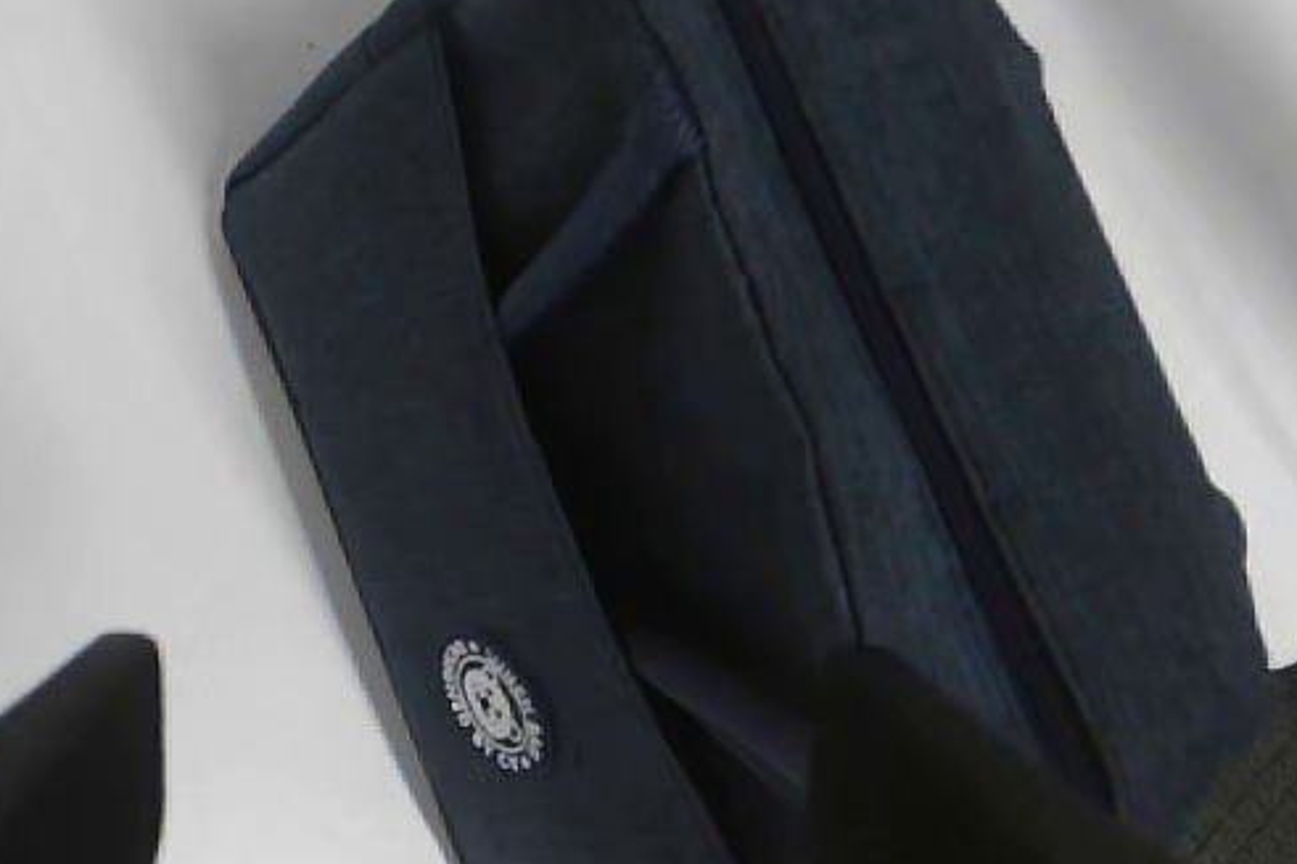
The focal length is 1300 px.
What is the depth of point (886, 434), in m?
0.23
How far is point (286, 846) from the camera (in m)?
0.37
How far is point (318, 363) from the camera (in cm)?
36.0
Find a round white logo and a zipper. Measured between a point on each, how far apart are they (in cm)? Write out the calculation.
Round white logo: pixel (487, 693), depth: about 33.0 cm
Zipper: pixel (1057, 720), depth: about 23.8 cm
Difference across the image: about 10.4 cm
Depth difference = 33.0 - 23.8 = 9.2 cm
Distance = sqrt(difference across the image^2 + depth difference^2) = sqrt(10.4^2 + 9.2^2) = 13.9 cm
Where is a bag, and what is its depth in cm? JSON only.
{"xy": [582, 328], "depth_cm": 25.7}
